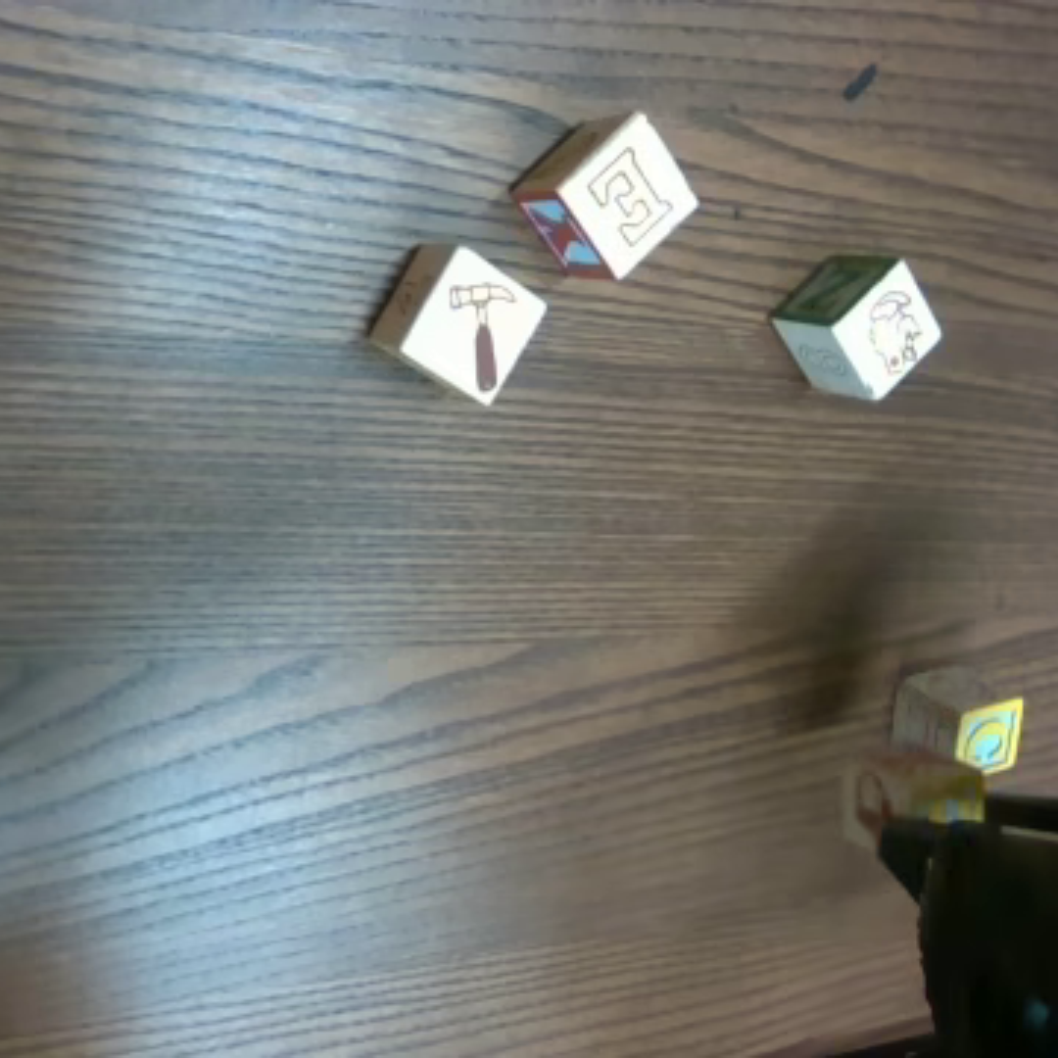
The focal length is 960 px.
Input: Measure how far the hammer block at pixel 471,318 and the green-sided block at pixel 853,327 are from each other. No need to be exact.
Output: About 0.12 metres, straight-line.
Input: Does the red-and-blue block at pixel 609,195 measure wider than 0.062 metres across? Yes or no?
Output: No
Input: Estimate depth: the hammer block at pixel 471,318. No need to be exact.
Output: That's 0.24 metres.
